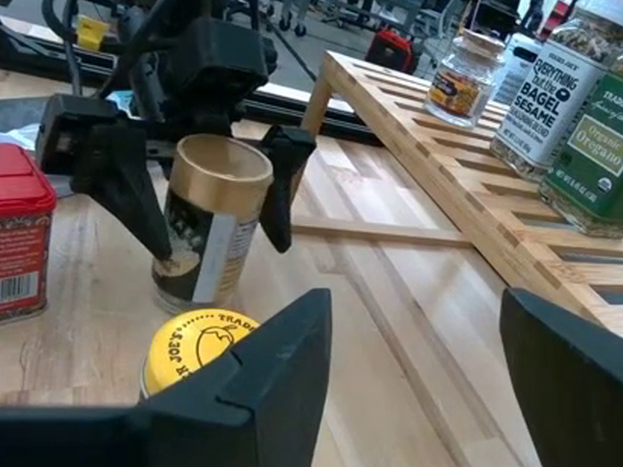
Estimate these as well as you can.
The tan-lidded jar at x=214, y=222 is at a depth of 30 centimeters.
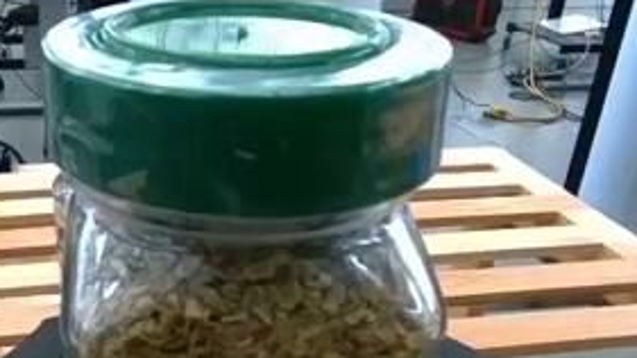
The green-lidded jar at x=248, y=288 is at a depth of 7 centimeters.
